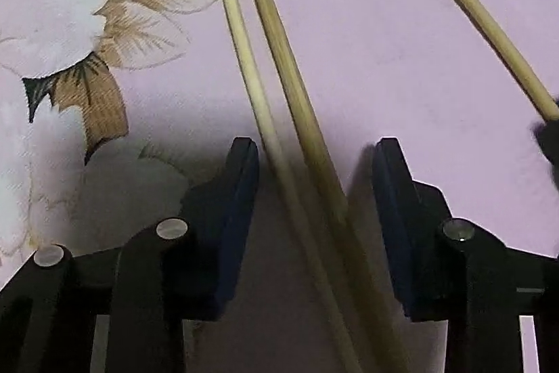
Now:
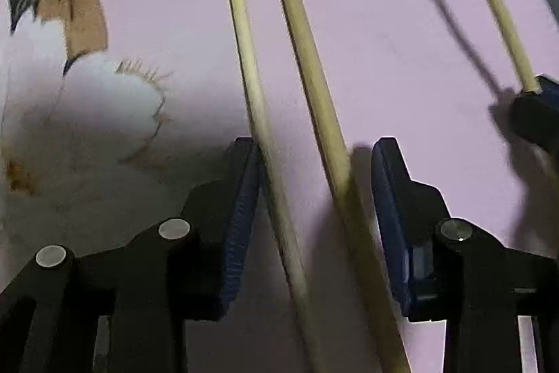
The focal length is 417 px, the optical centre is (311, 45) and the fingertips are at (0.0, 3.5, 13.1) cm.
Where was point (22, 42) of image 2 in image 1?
[42, 130]
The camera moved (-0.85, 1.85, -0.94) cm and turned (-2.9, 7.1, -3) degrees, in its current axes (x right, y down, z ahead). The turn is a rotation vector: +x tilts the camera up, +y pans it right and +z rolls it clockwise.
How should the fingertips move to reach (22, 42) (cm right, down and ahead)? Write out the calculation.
Match in image 1: (42, 130)
Lens distortion: large, but it mostly cancels out here
Corrected for the turn = (42, 130) rotated by (2.9, -7.1, 3) degrees = (-39, 98)
Parallax in x = -39 - 22 = -61 px
Pixels from centre = -39 - 311 = -350 px
Depth = (focal length * move right - pixels from centre * move ahead) / parallax = (417 * (-0.85) - (-350) * (-0.94)) / (-61) = (-354.45 - 329) / (-61) = -683.45 / (-61) = 11.2 cm
Right of the camera ~ -9.4 cm
Down from the camera ~ -0.1 cm
From the fingertips = (right, down, depth) - fingertips = (-9.4, -0.1, 11.2) - (0.0, 3.5, 13.1) = (-9.4, -3.6, -1.9) cm
Would closing now pinch that exact spot? no
